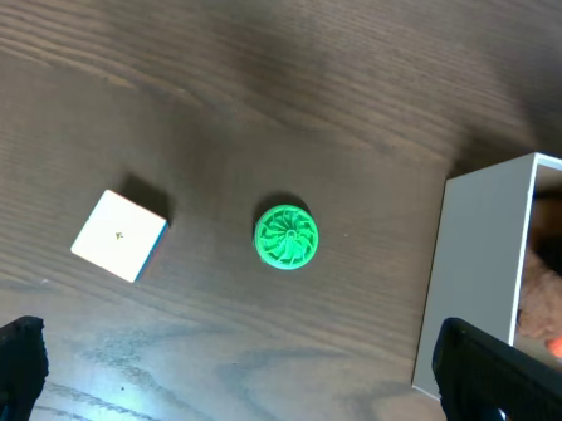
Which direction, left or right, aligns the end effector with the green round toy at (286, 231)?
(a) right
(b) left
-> (a) right
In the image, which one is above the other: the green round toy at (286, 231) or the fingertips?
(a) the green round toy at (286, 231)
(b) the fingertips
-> (a) the green round toy at (286, 231)
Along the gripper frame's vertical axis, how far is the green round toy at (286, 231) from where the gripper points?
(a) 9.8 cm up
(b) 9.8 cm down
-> (b) 9.8 cm down
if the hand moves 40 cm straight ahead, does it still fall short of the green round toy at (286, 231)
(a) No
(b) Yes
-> (a) No
